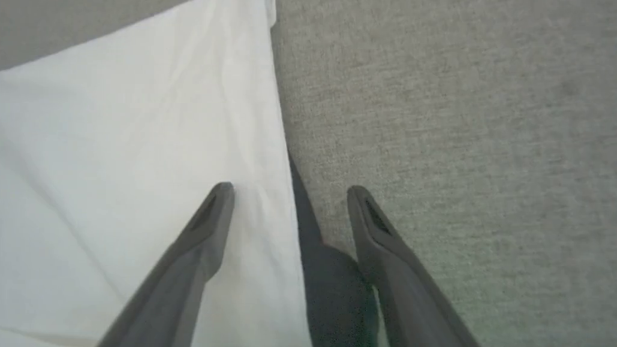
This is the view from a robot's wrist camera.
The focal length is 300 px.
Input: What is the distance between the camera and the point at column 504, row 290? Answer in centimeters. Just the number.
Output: 9.9
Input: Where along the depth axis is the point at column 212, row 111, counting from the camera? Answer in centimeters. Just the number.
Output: 13.1
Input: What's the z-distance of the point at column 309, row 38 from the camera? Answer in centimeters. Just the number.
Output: 13.9
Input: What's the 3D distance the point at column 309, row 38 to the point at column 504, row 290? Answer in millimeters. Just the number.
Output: 126
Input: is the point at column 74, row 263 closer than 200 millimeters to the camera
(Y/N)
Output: Y
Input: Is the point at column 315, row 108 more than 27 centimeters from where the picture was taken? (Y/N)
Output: N
